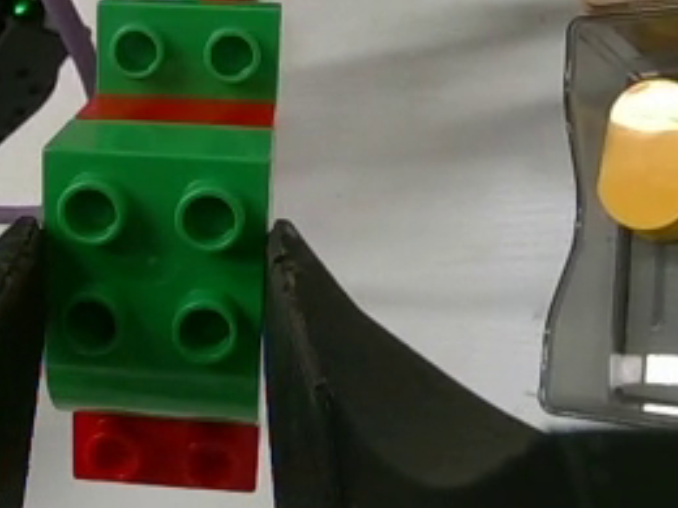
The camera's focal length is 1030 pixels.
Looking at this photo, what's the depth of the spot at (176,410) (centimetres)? 15.3
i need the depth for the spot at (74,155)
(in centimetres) 13.8
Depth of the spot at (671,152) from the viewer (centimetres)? 43.0
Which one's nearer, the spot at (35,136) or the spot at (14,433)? spot at (14,433)
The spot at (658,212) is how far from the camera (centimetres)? 43.0
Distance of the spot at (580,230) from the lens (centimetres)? 43.9
